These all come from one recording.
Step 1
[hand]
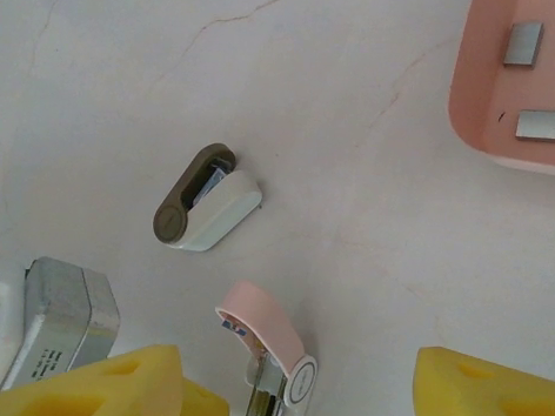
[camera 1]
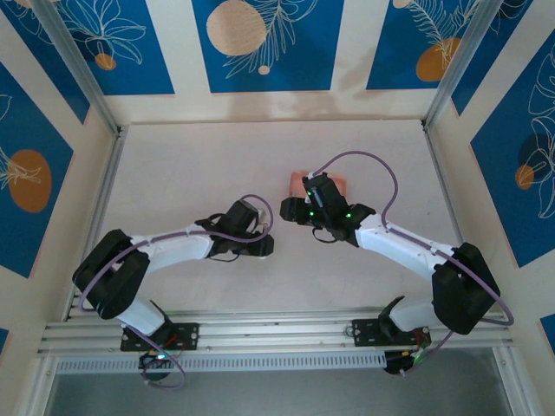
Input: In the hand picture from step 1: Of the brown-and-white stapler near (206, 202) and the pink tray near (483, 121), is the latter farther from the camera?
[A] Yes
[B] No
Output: [B] No
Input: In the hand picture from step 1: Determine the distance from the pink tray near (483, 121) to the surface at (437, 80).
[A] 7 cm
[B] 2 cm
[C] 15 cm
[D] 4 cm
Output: [D] 4 cm
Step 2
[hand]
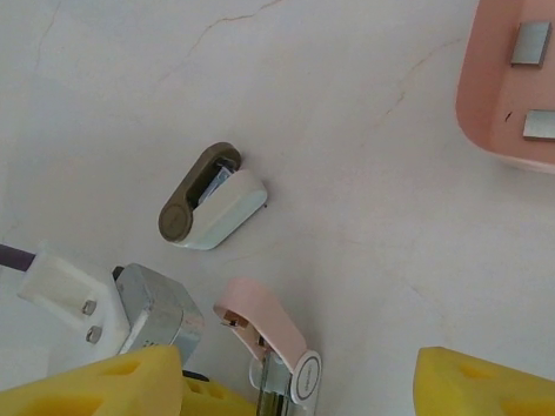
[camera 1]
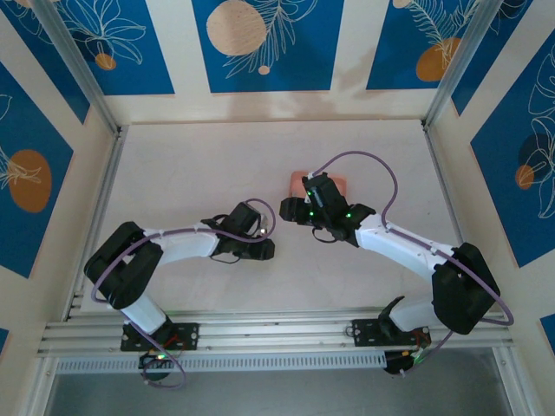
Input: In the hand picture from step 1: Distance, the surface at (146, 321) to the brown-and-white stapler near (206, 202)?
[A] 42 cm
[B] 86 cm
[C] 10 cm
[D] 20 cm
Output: [C] 10 cm
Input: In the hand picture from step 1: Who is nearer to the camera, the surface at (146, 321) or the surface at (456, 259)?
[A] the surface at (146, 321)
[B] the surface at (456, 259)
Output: [B] the surface at (456, 259)
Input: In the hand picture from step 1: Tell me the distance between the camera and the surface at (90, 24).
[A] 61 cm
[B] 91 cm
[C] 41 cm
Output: [C] 41 cm
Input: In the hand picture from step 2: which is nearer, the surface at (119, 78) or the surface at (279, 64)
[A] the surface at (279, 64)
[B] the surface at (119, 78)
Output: [A] the surface at (279, 64)
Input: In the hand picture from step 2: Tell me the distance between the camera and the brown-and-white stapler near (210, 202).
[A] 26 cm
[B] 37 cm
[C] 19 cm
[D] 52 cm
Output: [A] 26 cm
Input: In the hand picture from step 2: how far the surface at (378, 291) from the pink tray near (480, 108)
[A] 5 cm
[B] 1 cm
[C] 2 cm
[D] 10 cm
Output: [D] 10 cm
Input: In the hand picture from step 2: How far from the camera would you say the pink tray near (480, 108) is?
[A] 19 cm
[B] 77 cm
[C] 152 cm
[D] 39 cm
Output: [A] 19 cm
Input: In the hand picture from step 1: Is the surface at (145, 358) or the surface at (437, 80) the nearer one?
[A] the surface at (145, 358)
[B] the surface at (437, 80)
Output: [A] the surface at (145, 358)
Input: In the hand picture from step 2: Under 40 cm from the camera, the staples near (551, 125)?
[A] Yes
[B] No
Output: [A] Yes
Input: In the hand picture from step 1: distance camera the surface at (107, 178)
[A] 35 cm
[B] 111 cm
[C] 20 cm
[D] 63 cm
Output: [A] 35 cm
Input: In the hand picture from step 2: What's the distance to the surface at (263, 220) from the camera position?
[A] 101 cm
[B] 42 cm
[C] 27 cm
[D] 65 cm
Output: [C] 27 cm
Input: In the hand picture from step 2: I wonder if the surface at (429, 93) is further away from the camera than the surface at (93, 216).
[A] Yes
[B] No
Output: [B] No
